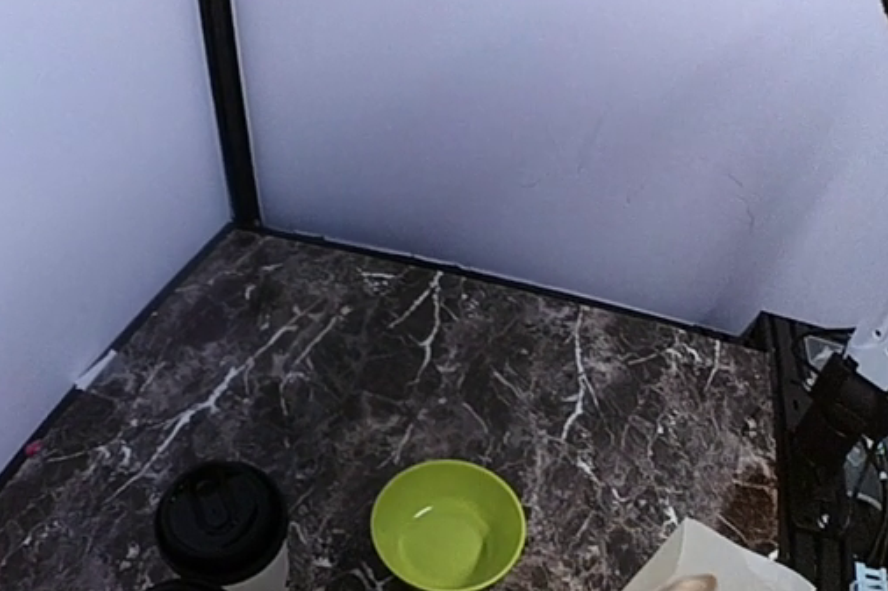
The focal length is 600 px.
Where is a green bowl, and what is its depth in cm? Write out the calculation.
Position in the image: (446, 526)
Endpoints: (371, 528), (527, 528)
Apparent size = 527 − 371 = 156 px
Actual size ≈ 11.5 cm
Distance from the camera = focal length × actual size ÷ apparent size = 600 × 11.5 ÷ 156 = 44.2 cm
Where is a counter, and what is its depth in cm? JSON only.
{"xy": [364, 342], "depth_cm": 63.6}
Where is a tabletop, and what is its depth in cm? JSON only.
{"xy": [416, 342], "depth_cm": 63.4}
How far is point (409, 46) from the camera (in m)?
0.622
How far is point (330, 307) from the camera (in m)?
0.678
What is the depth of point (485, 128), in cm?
65.8
